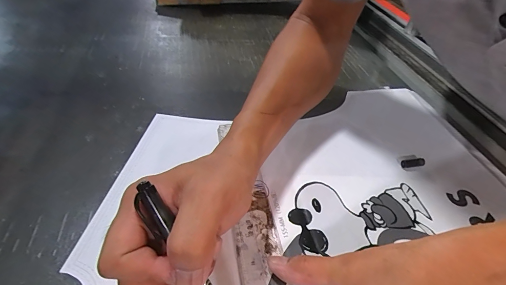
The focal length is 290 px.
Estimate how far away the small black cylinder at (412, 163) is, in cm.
34.6
